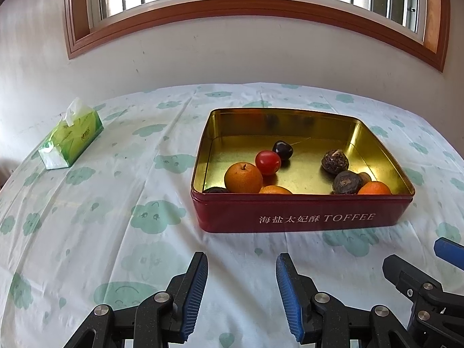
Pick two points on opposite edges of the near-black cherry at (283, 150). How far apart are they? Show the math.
Real size ≈ 2.8 cm
Edge pixels: (275, 142), (290, 157)
Size in pixels = sqrt((290 - 275)^2 + (157 - 142)^2) = 21 px
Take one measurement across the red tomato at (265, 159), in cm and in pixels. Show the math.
Real size ≈ 3.2 cm
Edge pixels: (260, 151), (275, 172)
Size in pixels = sqrt((275 - 260)^2 + (172 - 151)^2) = 26 px
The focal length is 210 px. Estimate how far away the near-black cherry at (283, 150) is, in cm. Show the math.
Distance from the camera = focal length * real size / size in pixels = 210 * 2.8 / 21 = 28.0 cm
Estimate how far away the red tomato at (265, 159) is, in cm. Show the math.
Distance from the camera = focal length * real size / size in pixels = 210 * 3.2 / 26 = 25.8 cm
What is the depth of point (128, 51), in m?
0.52
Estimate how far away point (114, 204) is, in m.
0.22
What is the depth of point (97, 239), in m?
0.19
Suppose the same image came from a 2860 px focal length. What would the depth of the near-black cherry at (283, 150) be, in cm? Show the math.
Distance from the camera = focal length * real size / size in pixels = 2860 * 2.8 / 21 = 381.3 cm
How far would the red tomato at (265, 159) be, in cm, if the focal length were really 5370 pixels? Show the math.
Distance from the camera = focal length * real size / size in pixels = 5370 * 3.2 / 26 = 660.9 cm
